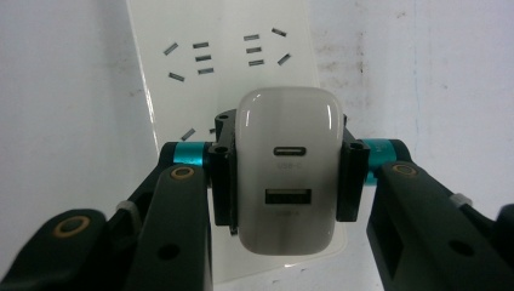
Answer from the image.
The longest visible dimension of the charger seen at (287,176) is 59 mm.
The breadth of the charger seen at (287,176) is about 34 mm.
Of the two, the power strip seen at (223,67) and the charger seen at (287,176), the one nearest the camera is the charger.
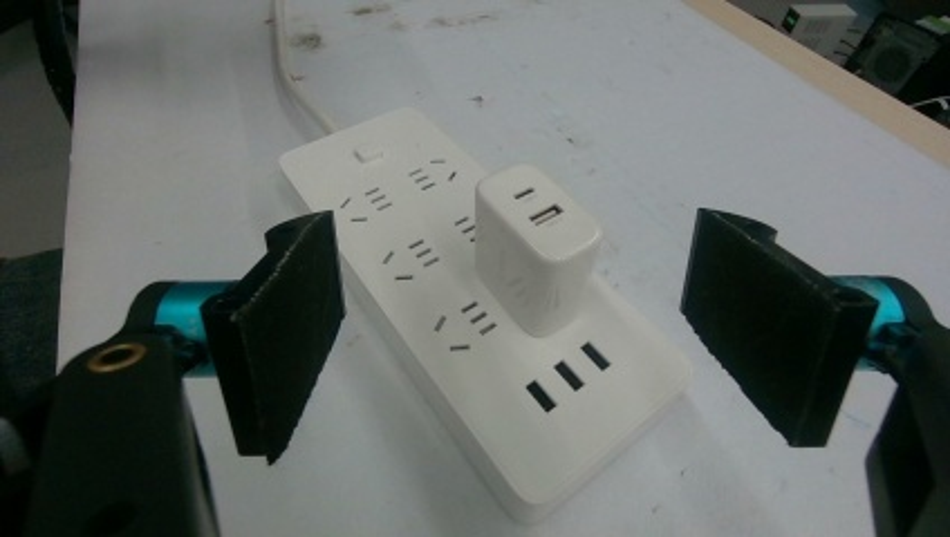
Of the two, the charger seen at (536,245) and the strip seen at (404,240), the one nearest the camera is the charger.
